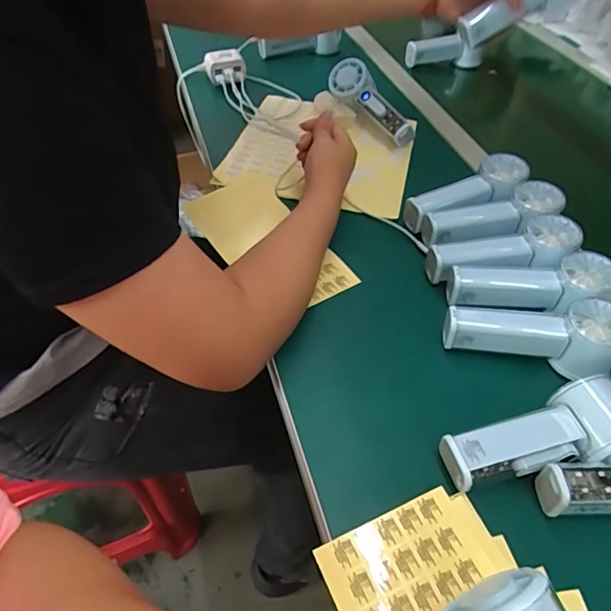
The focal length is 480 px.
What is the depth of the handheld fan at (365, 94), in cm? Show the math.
Edge pixels: (334, 65), (411, 141)
Actual size ≈ 15.4 cm
Apparent size = √((411 − 334)² + (141 − 65)²) = 108 px
Depth = focal length × actual size / apparent size = 480 × 15.4 / 108 = 68.4 cm
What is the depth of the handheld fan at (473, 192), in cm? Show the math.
Edge pixels: (406, 225), (525, 162)
Actual size ≈ 15.9 cm
Apparent size = √((525 − 406)² + (225 − 162)²) = 135 px
Depth = focal length × actual size / apparent size = 480 × 15.9 / 135 = 56.5 cm
